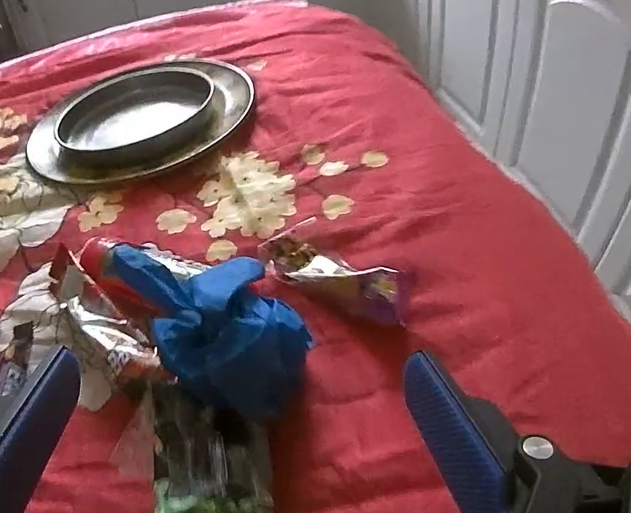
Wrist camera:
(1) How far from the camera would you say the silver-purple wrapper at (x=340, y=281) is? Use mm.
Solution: 210
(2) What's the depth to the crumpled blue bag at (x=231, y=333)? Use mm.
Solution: 153
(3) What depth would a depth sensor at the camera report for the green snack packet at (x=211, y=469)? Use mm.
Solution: 142
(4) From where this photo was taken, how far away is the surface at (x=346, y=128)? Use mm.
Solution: 306
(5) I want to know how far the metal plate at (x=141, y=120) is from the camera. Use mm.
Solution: 344
